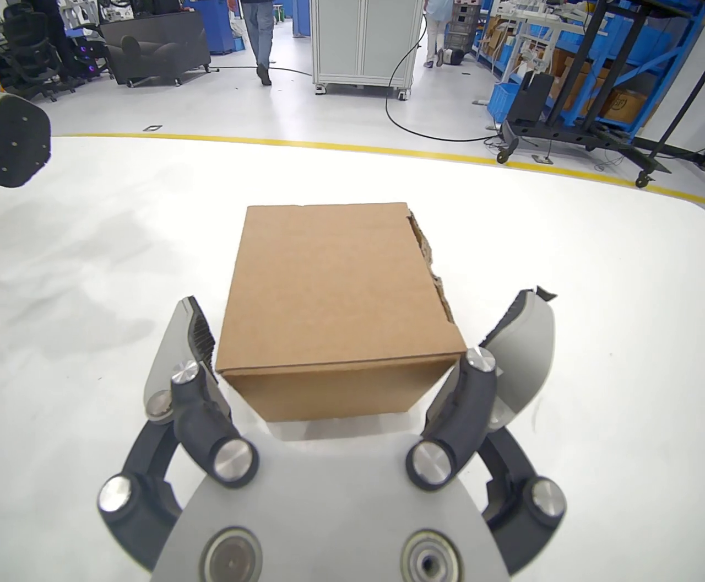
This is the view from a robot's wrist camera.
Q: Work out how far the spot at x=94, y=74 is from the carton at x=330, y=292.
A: Roughly 529.2 cm.
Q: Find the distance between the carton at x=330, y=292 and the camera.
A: Roughly 9.5 cm.
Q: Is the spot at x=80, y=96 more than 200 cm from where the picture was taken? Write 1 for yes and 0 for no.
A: 1
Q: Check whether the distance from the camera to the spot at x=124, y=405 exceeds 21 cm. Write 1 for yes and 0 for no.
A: 0
